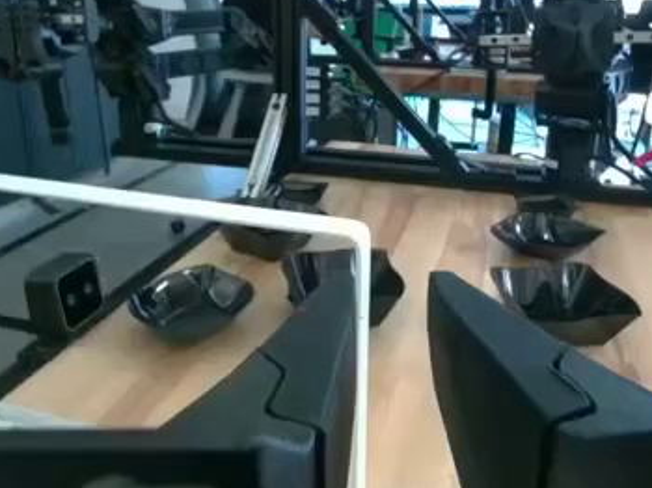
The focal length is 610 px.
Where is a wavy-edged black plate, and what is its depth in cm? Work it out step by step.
Pixel: (559, 291)
Opposite edges: (518, 268), (622, 331)
Span in the image = sqrt((622 - 518)**2 + (331 - 268)**2) = 122 px
Physical span ~ 8.6 cm
Depth = focal length * physical span / span in the image = 610 * 8.6 / 122 = 43.0 cm
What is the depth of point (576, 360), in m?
0.073
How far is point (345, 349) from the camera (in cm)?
7.9
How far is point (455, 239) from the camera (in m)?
0.623
